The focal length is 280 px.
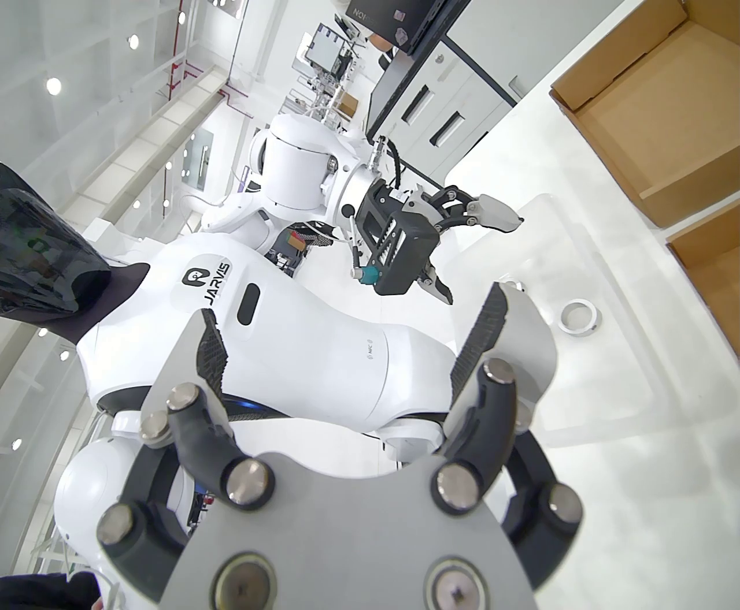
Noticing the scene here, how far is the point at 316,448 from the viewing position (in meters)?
2.197

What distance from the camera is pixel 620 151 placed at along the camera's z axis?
37.3 cm

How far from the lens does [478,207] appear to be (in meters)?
0.263

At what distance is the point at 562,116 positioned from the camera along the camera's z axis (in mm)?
488

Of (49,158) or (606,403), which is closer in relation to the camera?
(606,403)

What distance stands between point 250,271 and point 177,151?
6098 millimetres

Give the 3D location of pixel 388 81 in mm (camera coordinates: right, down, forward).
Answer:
(117, -747, 924)

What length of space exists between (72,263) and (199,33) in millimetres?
6972

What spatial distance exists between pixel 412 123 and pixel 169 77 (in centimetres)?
650.6

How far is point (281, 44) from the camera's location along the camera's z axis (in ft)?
14.504

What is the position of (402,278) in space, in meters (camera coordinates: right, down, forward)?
(0.039, -0.015, 0.229)

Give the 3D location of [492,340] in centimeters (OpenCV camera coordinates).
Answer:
(4.1, 1.3, 8.2)

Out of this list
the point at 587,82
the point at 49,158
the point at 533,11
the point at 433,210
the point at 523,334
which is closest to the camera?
the point at 523,334

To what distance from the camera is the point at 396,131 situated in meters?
0.892

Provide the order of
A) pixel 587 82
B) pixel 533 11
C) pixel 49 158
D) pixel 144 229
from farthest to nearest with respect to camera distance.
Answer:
pixel 144 229, pixel 49 158, pixel 533 11, pixel 587 82

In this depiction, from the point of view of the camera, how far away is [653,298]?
29.2 centimetres

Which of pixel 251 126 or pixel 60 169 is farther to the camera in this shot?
pixel 251 126

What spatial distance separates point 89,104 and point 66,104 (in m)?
0.383

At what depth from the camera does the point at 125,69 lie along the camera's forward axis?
161.28 inches

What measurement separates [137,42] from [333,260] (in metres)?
4.788

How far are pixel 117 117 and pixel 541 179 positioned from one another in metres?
6.205

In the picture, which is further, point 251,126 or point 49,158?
point 251,126

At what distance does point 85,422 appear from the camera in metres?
4.284
